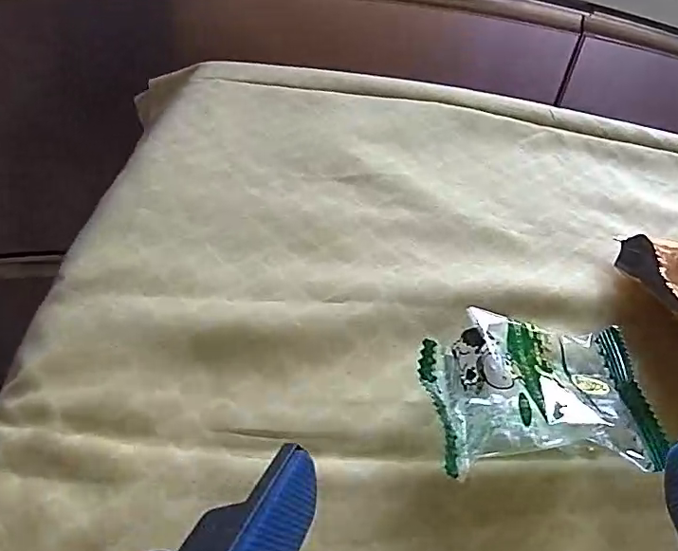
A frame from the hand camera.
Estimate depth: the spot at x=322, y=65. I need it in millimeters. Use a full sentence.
From the lens, the spot at x=322, y=65 is about 536 mm away.
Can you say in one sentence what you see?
A clear and green plastic wrapper lies on a pale yellow cloth, with part of an orange-brown item at the right edge and blue gripper tips near the bottom.
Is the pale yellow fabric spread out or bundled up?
Spread out, with some creases
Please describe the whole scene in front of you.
A pale yellow cloth with soft creases covers most of the view, with dark brown surfaces beyond it. On the right side of the cloth is a clear plastic wrapper with green crimped ends and printed designs, and an orange-brown item with a dark end is partly in view at the right edge. Your blue gripper tips show near the bottom of the view.
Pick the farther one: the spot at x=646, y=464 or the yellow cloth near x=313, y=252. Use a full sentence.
Of the spot at x=646, y=464 and the yellow cloth near x=313, y=252, the more distant from the viewpoint is the yellow cloth near x=313, y=252.
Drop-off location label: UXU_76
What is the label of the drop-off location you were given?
UXU_76
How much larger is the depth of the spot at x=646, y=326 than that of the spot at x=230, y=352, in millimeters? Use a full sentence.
In this image, the spot at x=646, y=326 is behind the spot at x=230, y=352 by roughly 32 mm.
